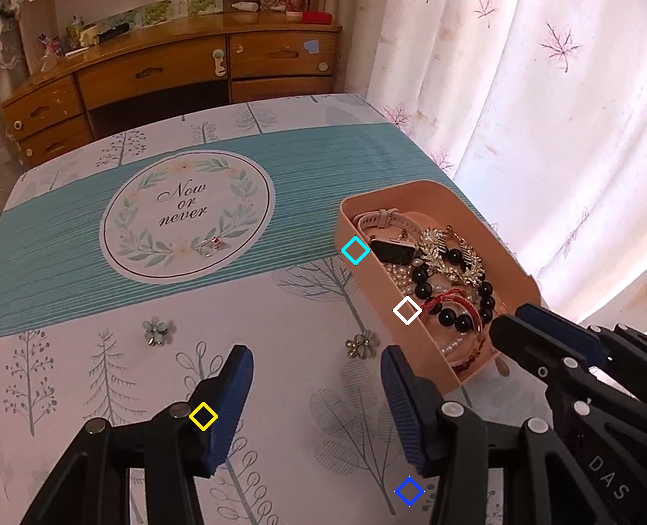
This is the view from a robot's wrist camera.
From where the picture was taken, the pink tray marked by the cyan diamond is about 0.251 metres away.
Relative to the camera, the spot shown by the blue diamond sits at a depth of 0.165 metres.
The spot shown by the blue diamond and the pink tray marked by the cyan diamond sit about 0.198 metres from each other.
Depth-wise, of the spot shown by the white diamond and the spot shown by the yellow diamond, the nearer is the spot shown by the yellow diamond.
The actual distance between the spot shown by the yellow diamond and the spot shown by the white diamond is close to 0.162 metres.
